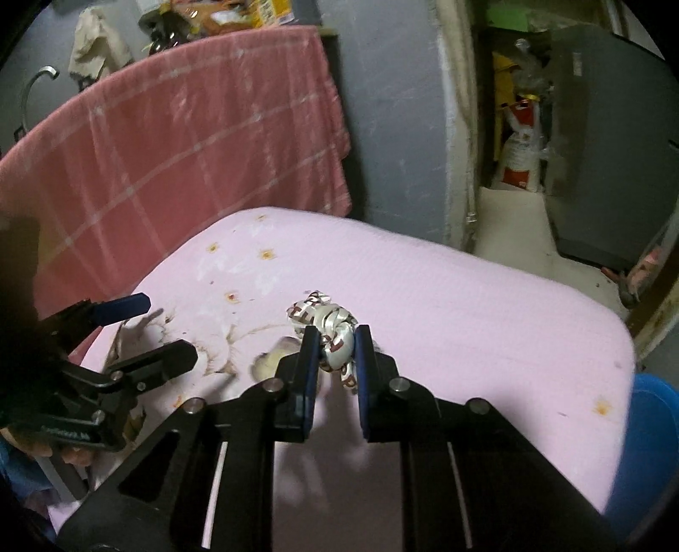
In the actual world, the point at x=278, y=66 is how far from the pink flowered sheet at x=467, y=297? Answer: 16.0 inches
please estimate depth for the pink flowered sheet at x=467, y=297 Answer: 6.1 inches
Let me know the depth of the point at x=197, y=152. Answer: 10.9 inches
